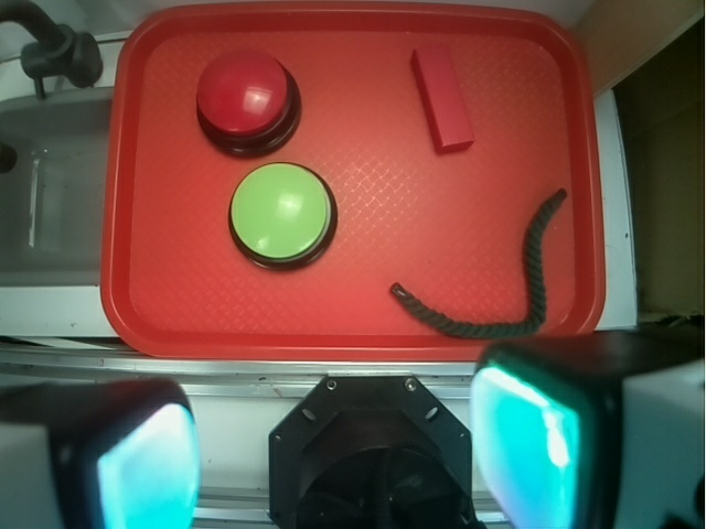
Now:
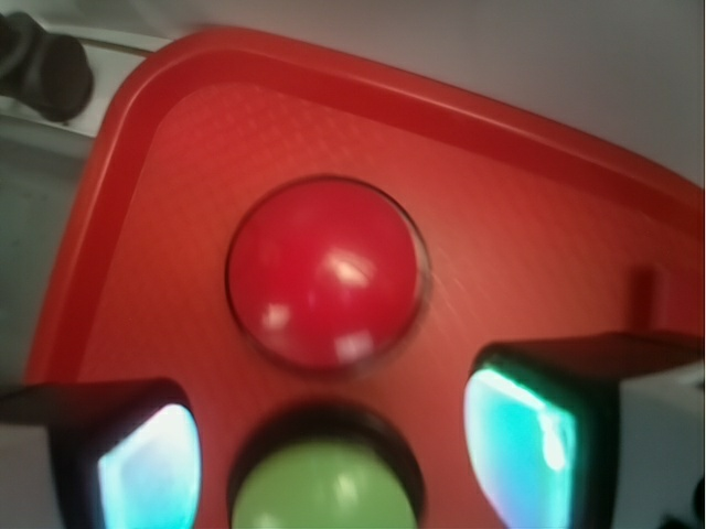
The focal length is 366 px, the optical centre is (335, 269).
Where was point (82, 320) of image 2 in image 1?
[129, 170]
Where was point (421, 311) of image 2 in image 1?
[304, 111]
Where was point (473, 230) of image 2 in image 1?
[319, 66]
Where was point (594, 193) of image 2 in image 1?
[377, 29]
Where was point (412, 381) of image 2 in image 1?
[310, 147]
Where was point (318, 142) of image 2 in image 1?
[228, 49]
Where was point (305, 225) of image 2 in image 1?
[227, 72]
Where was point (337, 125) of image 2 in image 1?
[235, 38]
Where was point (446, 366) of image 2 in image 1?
[325, 135]
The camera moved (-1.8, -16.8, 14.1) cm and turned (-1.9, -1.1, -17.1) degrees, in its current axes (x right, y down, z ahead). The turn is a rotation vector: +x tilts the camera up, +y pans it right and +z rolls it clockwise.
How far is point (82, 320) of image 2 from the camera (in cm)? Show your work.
Match in image 1: (129, 170)
Lens distortion: too large to triangulate
Depth ≈ 16.6 cm
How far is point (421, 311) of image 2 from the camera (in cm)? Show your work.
Match in image 1: (304, 111)
Lens distortion: small
With the camera's turn undone = (304, 111) rotated by (1.9, 1.1, 17.1) degrees = (361, 95)
Disparity in y = 95 - 311 = -216 px
Pixels from centre = 95 - 269 = -174 px
Depth = (focal length * move down - pixels from centre * move ahead) / disparity = (366 * (-16.8) - (-174) * 14.1) / (-216) = (-6148.8 - (-2453.4)) / (-216) = -3695.4 / (-216) = 17.1 cm
